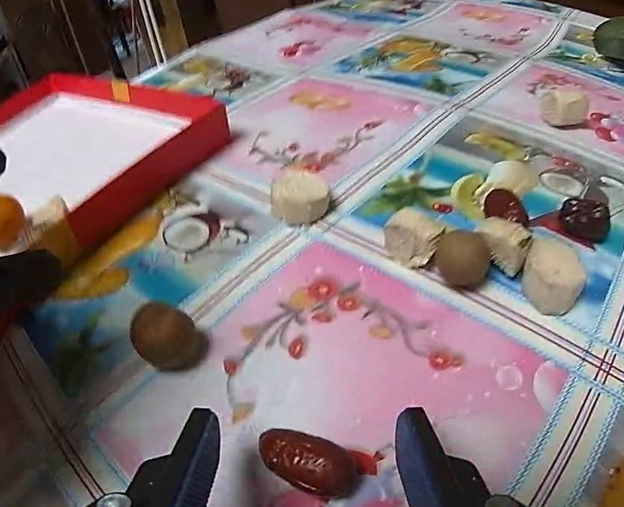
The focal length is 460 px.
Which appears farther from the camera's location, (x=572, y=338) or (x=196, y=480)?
(x=572, y=338)

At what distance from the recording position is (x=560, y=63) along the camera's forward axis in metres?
0.357

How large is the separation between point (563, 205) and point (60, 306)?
0.809ft

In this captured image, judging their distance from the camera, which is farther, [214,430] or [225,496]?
[225,496]

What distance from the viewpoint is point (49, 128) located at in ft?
1.149

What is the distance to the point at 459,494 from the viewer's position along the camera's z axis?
0.251 feet

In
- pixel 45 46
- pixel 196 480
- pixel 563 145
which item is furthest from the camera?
pixel 45 46

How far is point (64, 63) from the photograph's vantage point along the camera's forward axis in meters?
1.045

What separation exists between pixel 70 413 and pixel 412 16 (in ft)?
1.736

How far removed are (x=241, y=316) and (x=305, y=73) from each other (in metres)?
0.265

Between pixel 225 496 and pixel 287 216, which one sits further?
pixel 287 216

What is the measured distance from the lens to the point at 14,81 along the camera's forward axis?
3.209 metres

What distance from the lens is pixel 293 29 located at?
1.538ft

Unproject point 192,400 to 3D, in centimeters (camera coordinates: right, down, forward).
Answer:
(-4.3, 5.2, 15.4)

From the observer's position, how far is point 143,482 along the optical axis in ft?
0.250

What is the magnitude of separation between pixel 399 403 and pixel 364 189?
0.403 ft

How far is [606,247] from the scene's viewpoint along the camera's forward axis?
7.15 inches

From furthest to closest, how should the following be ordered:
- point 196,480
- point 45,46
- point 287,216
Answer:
point 45,46 → point 287,216 → point 196,480

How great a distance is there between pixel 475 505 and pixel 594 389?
3.67 inches

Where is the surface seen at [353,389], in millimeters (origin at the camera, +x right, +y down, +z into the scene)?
(14, 46, 150)

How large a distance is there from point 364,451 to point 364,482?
0.010m

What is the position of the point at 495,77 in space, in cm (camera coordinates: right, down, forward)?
(14.9, -14.7, 33.3)

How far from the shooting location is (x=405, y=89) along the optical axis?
0.321m
